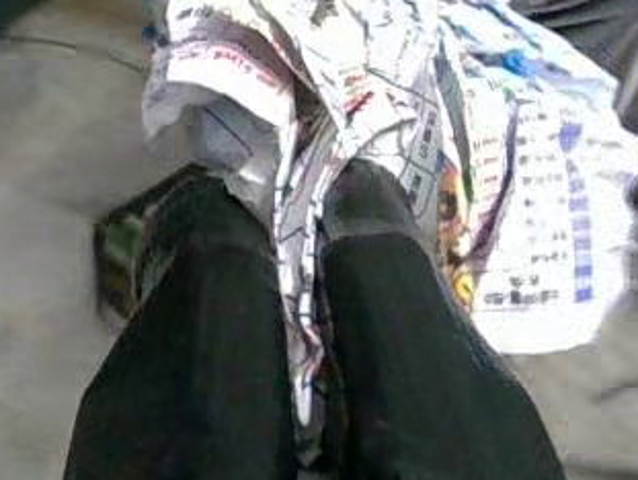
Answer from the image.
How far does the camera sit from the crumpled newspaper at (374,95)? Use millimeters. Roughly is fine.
about 99 mm
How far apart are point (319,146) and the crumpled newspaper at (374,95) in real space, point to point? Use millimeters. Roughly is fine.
about 15 mm
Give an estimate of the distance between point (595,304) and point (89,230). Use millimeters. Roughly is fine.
about 980 mm
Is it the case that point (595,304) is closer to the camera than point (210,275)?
no
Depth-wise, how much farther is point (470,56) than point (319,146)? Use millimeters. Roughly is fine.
about 40 mm
